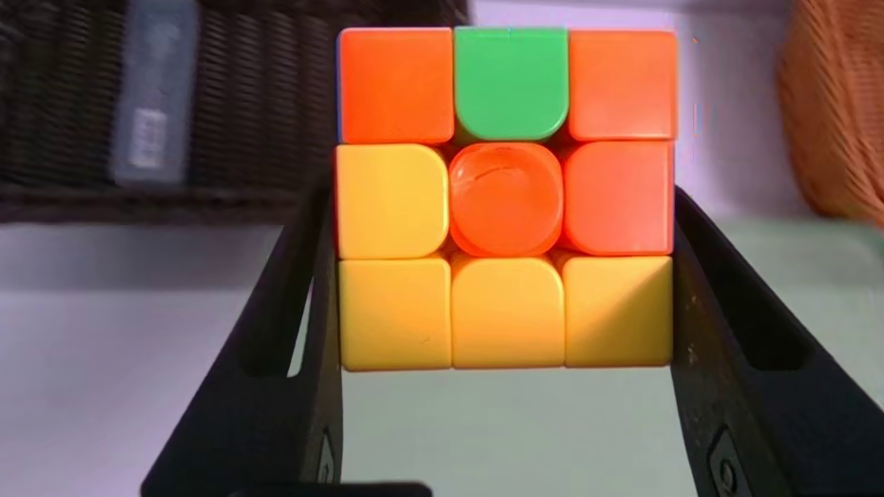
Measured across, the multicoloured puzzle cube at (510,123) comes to 0.062 metres.
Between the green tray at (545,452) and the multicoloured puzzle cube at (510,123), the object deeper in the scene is the green tray.
